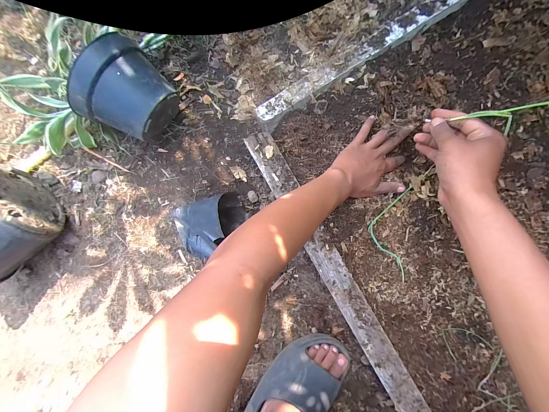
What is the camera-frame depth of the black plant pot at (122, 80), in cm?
40.8
